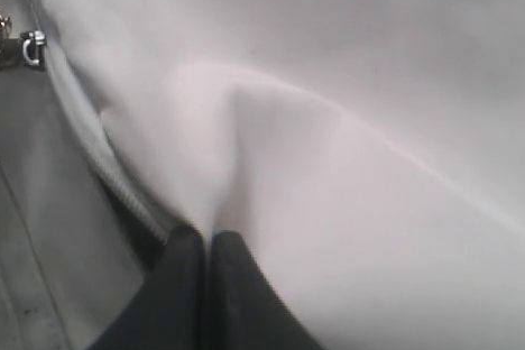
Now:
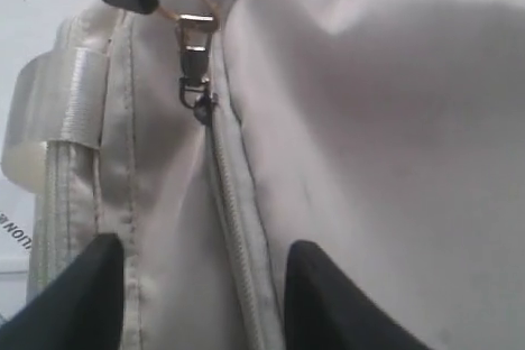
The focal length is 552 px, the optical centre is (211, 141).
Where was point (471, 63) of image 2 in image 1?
out of view
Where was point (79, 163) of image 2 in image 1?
out of view
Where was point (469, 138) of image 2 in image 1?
out of view
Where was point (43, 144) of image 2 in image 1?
out of view
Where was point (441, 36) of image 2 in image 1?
out of view
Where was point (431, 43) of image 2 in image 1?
out of view
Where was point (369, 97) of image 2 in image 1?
out of view
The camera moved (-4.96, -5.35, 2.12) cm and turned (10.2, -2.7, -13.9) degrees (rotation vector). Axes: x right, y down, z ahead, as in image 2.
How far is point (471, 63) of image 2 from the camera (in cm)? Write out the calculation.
Same point in image 1: out of view, so can't triangulate
Depth ≈ 20.0 cm
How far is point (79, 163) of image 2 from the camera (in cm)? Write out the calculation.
Same point in image 1: out of view, so can't triangulate
Depth ≈ 17.8 cm
